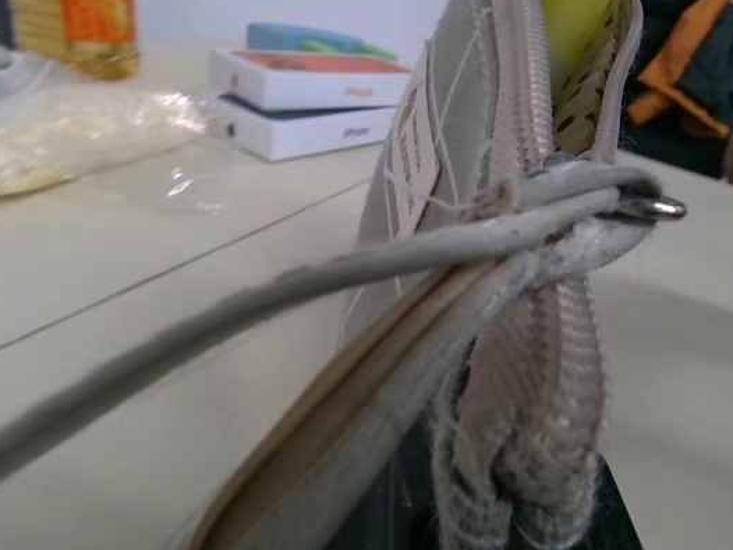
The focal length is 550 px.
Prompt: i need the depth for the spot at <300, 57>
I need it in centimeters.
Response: About 48.0 cm

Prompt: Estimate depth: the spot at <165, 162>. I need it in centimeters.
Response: About 37.3 cm

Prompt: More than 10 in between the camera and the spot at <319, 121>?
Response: Yes

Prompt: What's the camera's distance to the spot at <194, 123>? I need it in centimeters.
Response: About 38.6 cm

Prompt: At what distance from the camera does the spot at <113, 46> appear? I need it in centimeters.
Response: About 49.2 cm

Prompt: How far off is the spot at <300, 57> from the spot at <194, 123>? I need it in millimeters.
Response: About 139 mm

